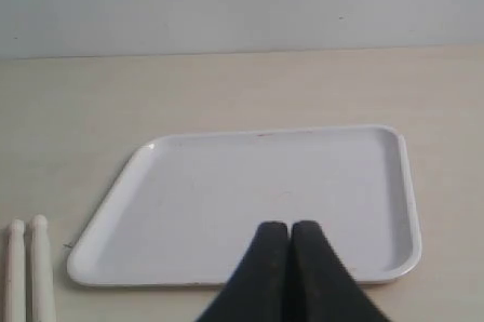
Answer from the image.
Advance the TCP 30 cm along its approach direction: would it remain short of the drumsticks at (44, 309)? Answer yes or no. no
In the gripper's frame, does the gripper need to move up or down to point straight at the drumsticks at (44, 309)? down
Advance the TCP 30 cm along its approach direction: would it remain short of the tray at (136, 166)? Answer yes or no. yes
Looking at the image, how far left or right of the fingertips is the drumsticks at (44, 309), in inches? left 6.6 in
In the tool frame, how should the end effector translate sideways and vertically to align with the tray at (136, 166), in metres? left 0.139 m, down 0.153 m
